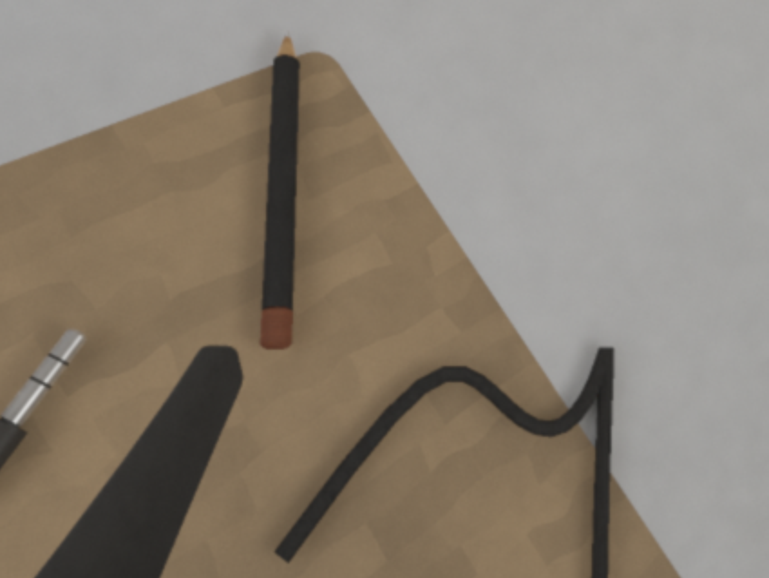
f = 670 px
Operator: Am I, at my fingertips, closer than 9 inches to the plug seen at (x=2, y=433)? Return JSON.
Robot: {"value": true}
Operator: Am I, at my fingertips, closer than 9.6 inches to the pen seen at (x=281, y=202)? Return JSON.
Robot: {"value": true}
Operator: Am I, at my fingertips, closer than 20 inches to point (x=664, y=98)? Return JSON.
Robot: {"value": true}
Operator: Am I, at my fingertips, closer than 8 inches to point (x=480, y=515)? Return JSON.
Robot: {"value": true}
